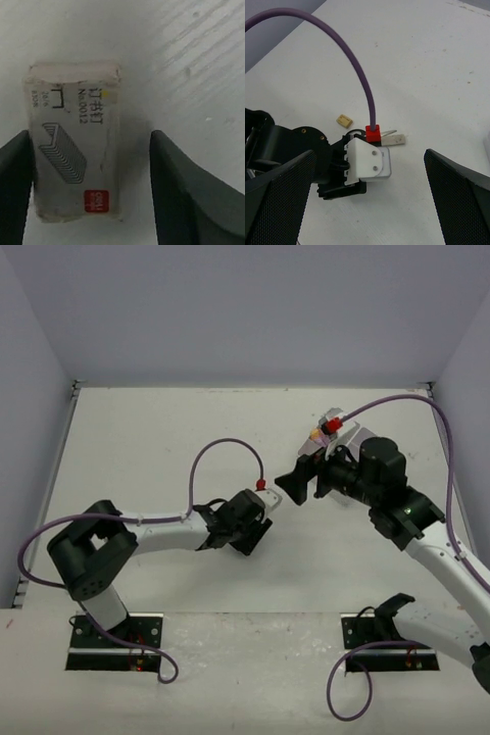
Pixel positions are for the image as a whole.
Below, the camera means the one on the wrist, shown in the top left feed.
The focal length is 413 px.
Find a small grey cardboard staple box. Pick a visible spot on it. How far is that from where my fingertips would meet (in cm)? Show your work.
Where the fingertips would meet: pixel (87, 157), depth ~ 14.8 cm
Small grey cardboard staple box: pixel (72, 110), depth ~ 12.9 cm
Ahead = object depth - fingertip depth = 12.9 - 14.8 = -1.9 cm
Right of the fingertips ~ -0.4 cm
Down from the fingertips ~ -1.8 cm
Distance = sqrt(ahead**2 + right**2 + down**2) = sqrt((-1.9)**2 + (-0.4)**2 + (-1.8)**2) = 2.6 cm
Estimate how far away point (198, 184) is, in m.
0.09
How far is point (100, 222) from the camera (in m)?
0.16
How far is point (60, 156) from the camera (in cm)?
13.3
